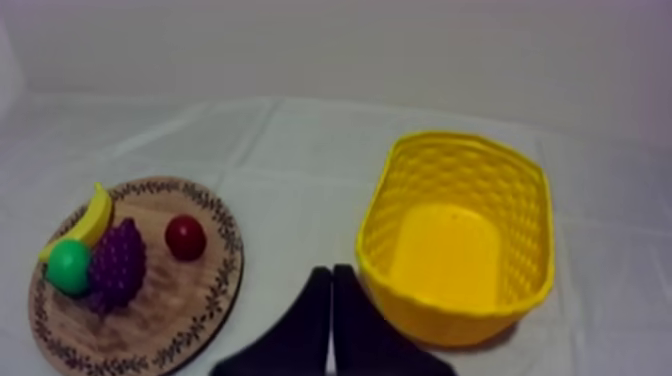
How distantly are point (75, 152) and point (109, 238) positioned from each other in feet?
0.996

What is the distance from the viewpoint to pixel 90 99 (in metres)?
0.699

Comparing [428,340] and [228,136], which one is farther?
[228,136]

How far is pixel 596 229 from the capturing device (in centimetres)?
46.5

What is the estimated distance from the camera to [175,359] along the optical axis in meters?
0.337

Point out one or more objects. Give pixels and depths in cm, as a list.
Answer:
- grapes (116, 262): 37.6 cm
- basket (456, 240): 45.6 cm
- board (200, 301): 38.7 cm

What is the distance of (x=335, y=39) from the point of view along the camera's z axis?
60.4 cm

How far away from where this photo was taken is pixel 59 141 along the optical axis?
23.63 inches

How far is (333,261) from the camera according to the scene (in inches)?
17.20

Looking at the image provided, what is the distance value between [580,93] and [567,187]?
0.195 metres

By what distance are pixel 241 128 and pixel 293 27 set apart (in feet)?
0.615

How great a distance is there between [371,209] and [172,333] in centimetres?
24.5

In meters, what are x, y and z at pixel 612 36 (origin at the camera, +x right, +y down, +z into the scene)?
(0.445, -0.258, 0.506)

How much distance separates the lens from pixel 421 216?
0.480m

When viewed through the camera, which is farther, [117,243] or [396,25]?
[396,25]

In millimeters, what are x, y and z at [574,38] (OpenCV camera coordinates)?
(373, -249, 526)

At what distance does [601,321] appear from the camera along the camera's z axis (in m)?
0.368
